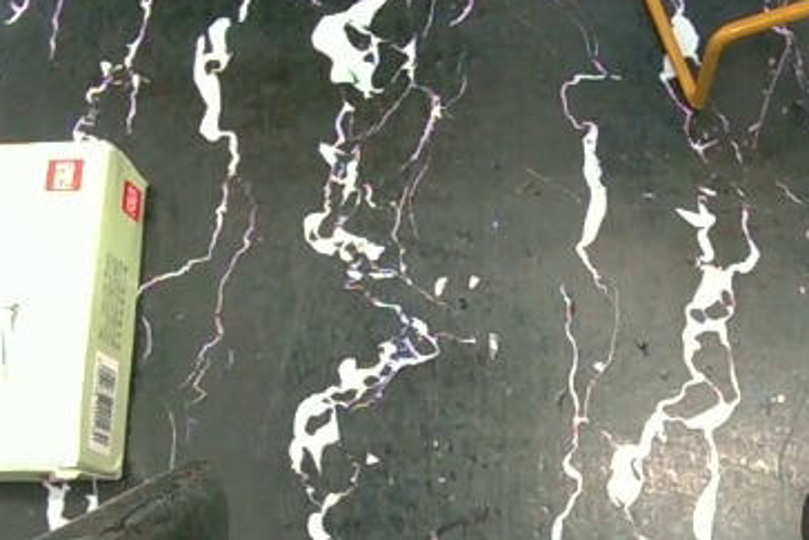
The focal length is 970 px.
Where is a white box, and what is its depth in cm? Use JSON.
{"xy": [30, 292], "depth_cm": 30.7}
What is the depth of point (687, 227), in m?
0.339
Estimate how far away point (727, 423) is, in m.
0.320
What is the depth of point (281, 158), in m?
0.354
